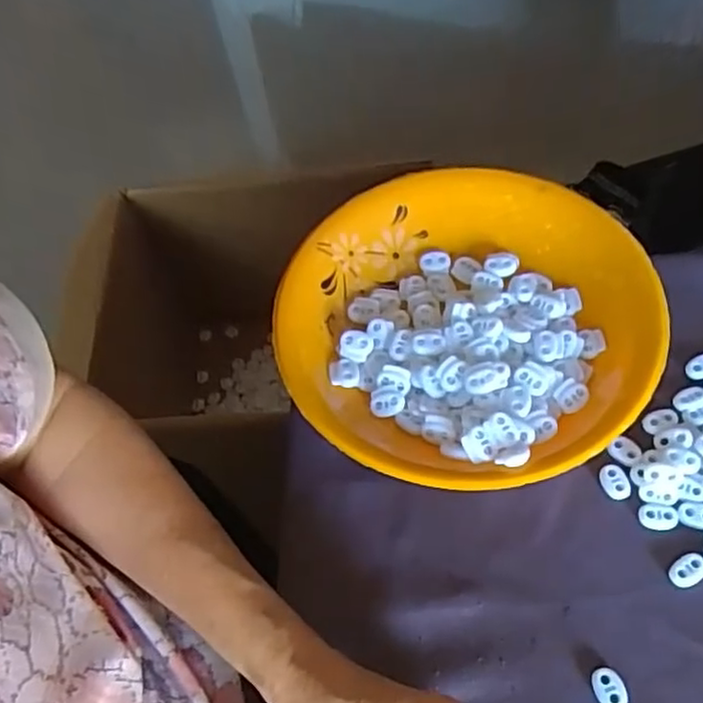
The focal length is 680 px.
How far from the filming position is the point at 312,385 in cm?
43.2

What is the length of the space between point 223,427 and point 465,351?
1.111 ft

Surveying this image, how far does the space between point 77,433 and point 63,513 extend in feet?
0.14

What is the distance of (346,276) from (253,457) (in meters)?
0.23

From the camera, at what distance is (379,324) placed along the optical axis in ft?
1.51

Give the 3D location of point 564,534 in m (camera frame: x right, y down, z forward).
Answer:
(0.128, 0.110, 0.386)

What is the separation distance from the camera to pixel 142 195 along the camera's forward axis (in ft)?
3.21

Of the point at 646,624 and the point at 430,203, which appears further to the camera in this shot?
the point at 430,203

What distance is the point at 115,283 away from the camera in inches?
49.29

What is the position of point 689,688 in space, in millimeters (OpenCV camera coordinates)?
(179, 178, 326)

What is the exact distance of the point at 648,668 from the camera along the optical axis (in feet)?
1.09

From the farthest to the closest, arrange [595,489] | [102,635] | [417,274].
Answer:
[417,274] → [595,489] → [102,635]

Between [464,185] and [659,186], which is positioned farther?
[659,186]

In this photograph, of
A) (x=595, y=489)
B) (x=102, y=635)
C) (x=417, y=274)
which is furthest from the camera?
(x=417, y=274)

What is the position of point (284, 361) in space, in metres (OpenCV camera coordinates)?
(-0.040, 0.008, 0.432)

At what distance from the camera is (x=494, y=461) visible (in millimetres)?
381

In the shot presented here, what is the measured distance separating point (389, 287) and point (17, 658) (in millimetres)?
327

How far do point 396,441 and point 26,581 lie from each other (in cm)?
21.0

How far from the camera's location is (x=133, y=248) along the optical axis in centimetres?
123.9

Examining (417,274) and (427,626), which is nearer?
(427,626)

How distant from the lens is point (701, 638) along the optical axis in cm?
34.0

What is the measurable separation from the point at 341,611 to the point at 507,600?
0.09 metres

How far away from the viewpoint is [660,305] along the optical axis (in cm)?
41.1
